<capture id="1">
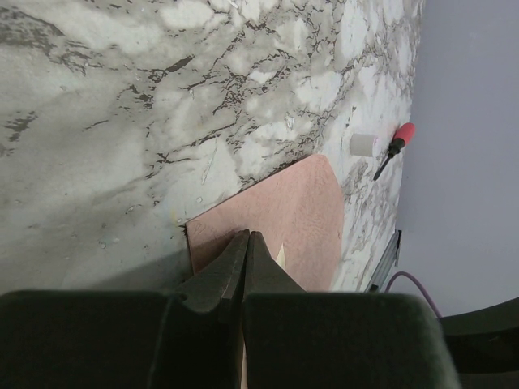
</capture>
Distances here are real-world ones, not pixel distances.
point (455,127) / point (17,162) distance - 66.8 cm
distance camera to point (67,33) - 7.4 cm
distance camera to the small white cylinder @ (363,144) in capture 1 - 28.2 cm
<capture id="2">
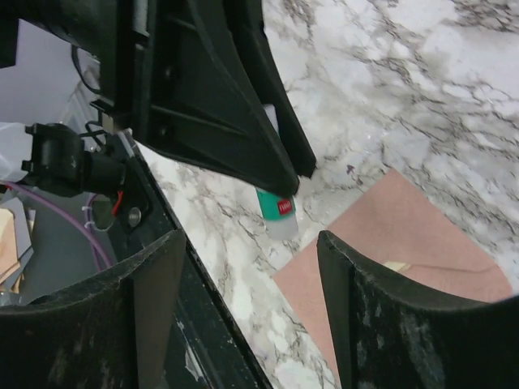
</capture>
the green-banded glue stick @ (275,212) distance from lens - 17.2 cm
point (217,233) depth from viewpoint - 39.5 cm
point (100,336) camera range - 7.4 cm
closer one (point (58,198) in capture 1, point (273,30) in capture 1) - Point (58,198) in capture 1
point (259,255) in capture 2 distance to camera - 35.6 cm
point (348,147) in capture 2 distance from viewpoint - 31.4 cm
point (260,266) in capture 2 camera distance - 35.3 cm
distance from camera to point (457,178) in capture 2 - 25.8 cm
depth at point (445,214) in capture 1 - 63.7 cm
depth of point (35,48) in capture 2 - 58.4 cm
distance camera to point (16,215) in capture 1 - 7.1 cm
